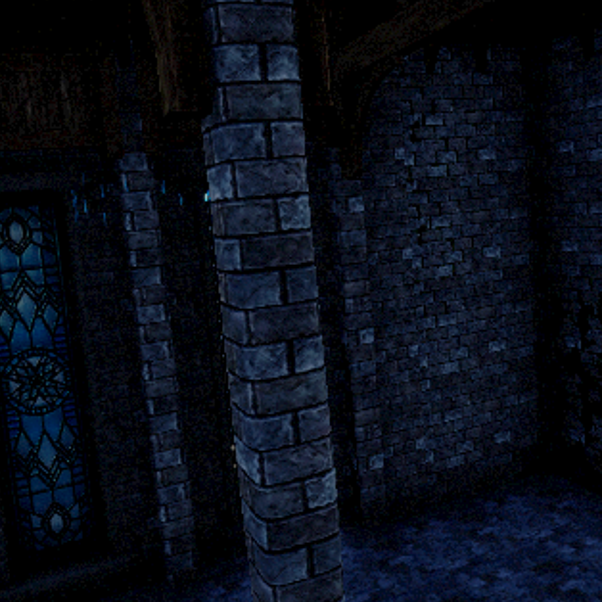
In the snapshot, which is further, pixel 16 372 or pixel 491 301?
pixel 491 301

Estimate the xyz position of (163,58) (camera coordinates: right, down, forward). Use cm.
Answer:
(-74, -130, 319)

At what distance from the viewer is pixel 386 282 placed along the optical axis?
30.5 ft

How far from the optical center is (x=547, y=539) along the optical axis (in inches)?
351

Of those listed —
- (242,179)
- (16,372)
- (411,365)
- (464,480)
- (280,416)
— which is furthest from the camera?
(464,480)

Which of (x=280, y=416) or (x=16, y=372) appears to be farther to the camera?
(x=16, y=372)

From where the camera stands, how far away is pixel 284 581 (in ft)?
11.9

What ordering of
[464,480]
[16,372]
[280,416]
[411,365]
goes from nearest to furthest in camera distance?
[280,416] → [16,372] → [411,365] → [464,480]

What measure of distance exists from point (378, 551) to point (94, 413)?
174 inches

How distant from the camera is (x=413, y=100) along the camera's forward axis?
9152 mm

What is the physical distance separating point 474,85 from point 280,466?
26.0 feet

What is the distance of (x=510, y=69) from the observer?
9.82 metres

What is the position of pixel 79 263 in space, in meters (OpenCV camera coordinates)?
(-2.79, -0.48, 7.56)

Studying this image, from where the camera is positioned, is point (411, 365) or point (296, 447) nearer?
point (296, 447)

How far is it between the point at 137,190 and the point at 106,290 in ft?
4.44

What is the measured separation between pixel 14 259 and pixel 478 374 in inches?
283

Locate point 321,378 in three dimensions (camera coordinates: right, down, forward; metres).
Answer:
(0.11, 0.44, 3.60)

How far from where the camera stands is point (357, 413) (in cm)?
925

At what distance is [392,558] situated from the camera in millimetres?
8707

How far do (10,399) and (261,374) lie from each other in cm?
560

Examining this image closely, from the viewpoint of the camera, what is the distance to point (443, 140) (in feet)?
31.0

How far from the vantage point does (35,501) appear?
8.00m

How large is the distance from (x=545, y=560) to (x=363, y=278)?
4459 mm
